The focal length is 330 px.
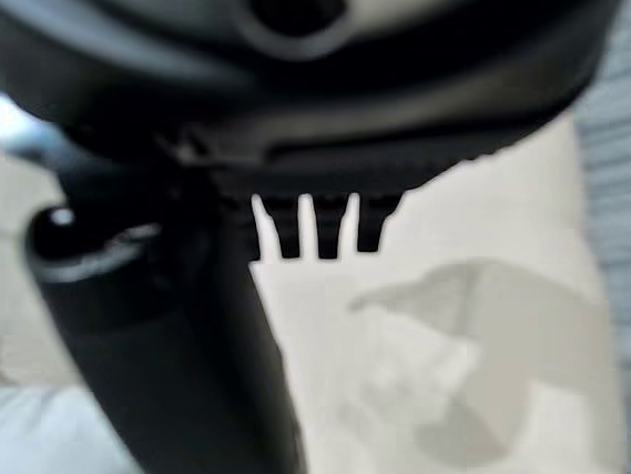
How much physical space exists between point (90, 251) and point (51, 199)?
60.7 cm

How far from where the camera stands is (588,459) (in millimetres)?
186

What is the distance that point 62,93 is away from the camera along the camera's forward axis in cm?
5.3

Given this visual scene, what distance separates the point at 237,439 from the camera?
85mm

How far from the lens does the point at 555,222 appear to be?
0.840 ft

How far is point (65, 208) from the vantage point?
71 mm

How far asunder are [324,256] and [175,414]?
87mm

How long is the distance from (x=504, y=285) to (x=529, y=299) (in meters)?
0.019

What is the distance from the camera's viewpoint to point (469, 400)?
205mm

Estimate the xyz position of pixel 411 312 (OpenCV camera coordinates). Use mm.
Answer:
(71, 55, 240)

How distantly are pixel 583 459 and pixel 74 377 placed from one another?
0.587m

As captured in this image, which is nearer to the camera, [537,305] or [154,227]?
[154,227]

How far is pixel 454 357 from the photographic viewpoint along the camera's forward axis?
0.716ft

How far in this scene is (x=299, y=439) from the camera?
0.110 m

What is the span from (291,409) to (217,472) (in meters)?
0.026

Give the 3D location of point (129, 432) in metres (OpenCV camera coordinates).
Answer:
(-0.045, 0.047, 0.079)

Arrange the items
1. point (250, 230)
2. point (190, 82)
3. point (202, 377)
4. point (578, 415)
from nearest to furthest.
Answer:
point (190, 82), point (202, 377), point (250, 230), point (578, 415)

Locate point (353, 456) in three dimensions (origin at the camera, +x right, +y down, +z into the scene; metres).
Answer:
(0.027, 0.156, 0.227)

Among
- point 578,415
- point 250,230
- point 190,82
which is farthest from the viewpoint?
point 578,415

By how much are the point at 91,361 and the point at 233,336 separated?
0.029m

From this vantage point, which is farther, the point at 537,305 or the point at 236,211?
the point at 537,305

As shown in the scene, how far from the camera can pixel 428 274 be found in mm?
244

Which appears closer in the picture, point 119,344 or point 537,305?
point 119,344
